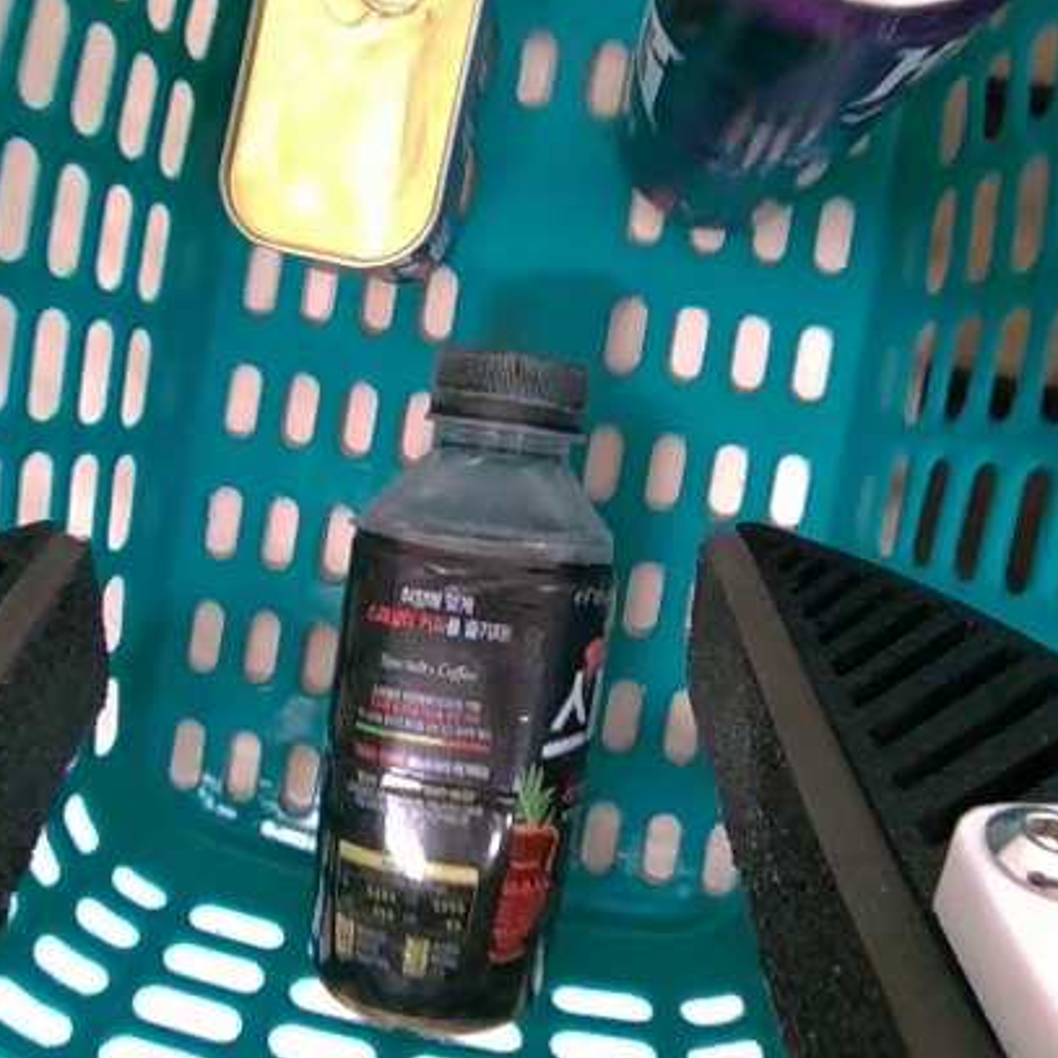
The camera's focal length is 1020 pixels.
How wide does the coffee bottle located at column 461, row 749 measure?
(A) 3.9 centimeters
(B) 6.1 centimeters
(B)
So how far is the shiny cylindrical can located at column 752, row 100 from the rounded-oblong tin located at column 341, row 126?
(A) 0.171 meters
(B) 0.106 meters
(B)
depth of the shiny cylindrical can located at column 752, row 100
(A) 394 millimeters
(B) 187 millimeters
(B)
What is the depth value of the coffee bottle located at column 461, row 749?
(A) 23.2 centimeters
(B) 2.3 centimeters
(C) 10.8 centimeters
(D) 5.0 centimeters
(A)
